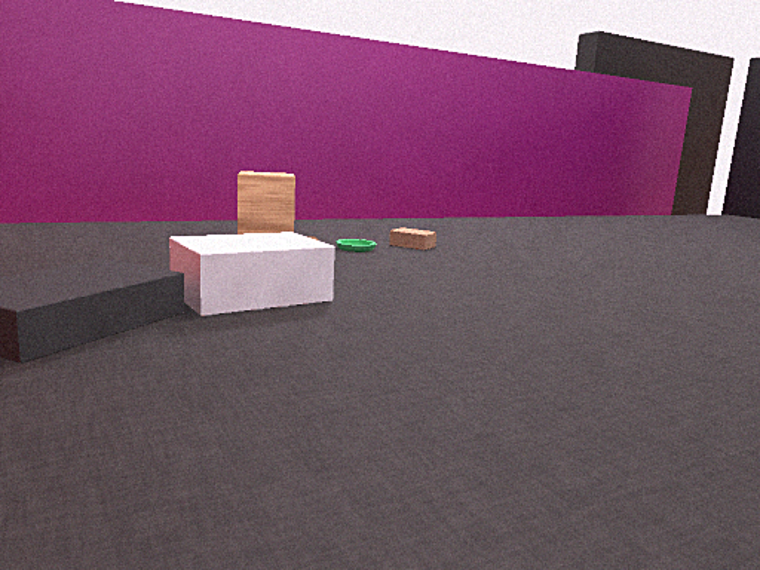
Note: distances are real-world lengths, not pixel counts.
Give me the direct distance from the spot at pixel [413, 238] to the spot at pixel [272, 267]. 39 centimetres
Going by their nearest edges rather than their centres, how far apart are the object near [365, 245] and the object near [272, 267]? 20 centimetres
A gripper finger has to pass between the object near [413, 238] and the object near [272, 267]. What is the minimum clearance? 29 centimetres
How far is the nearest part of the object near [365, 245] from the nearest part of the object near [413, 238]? 4 centimetres
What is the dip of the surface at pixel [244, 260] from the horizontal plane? 89 deg
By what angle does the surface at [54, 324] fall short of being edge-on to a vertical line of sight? 0 deg
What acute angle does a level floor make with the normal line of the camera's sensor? 13 deg
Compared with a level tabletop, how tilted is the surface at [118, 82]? 90 deg
